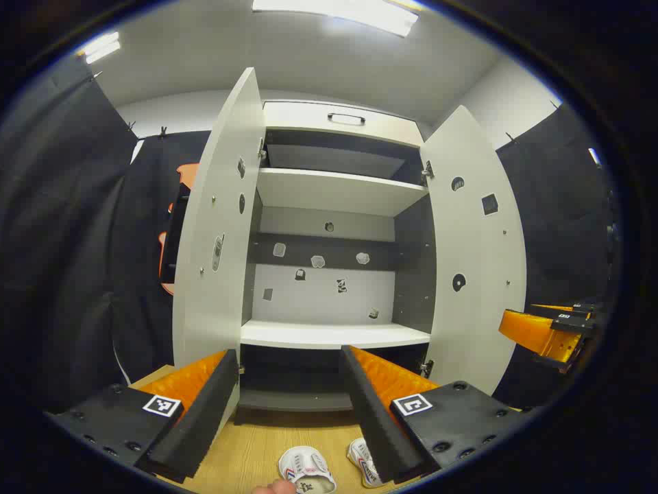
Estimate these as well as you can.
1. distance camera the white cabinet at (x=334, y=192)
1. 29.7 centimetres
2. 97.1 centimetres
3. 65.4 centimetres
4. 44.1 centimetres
3.
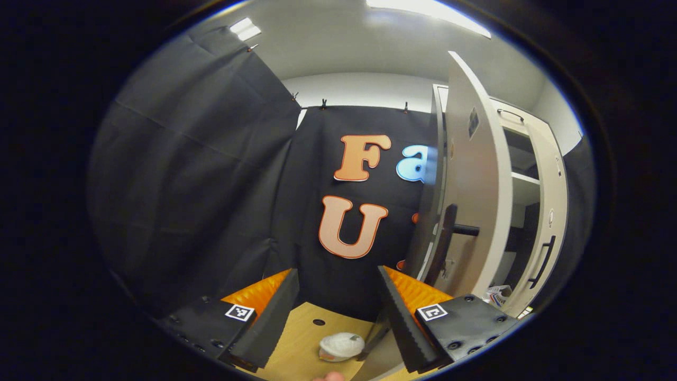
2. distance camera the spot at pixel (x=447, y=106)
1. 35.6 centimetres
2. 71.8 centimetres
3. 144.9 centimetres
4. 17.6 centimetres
1.
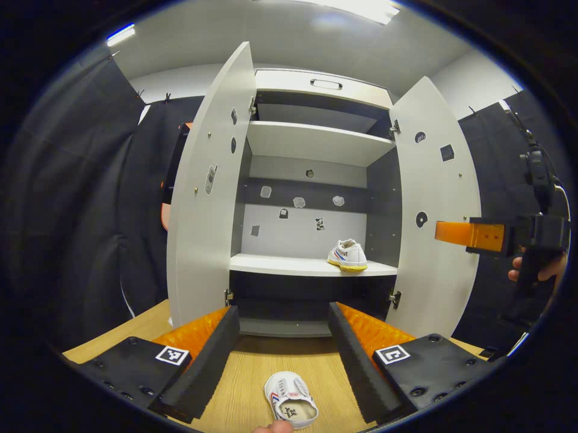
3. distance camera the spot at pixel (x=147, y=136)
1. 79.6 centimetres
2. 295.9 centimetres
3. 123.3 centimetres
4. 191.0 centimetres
1.
